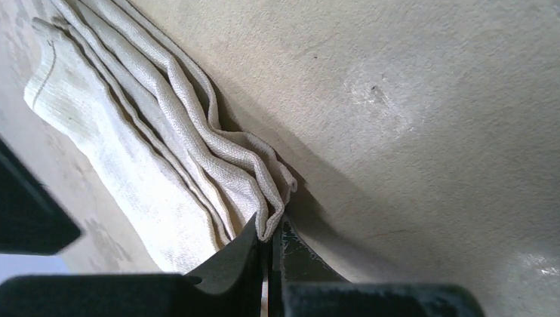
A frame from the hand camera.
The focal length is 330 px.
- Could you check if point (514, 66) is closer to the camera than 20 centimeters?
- yes
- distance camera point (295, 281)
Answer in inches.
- Seen from the camera, point (295, 281) lies at a depth of 3 inches.
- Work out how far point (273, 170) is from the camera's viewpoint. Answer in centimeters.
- Measured from the camera, point (273, 170) is 14 centimeters away.
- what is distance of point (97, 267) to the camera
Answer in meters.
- Point (97, 267) lies at roughly 0.43 meters from the camera.
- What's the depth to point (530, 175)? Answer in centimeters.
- From where the picture was taken, point (530, 175) is about 8 centimeters away.
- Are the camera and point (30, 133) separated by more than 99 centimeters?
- no
